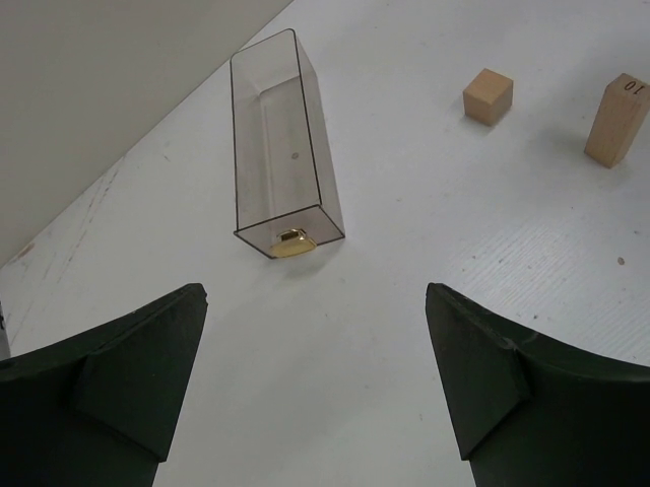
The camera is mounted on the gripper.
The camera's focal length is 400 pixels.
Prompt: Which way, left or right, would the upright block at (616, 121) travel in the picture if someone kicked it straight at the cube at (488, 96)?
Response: left

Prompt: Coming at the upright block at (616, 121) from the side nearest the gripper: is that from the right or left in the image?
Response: left

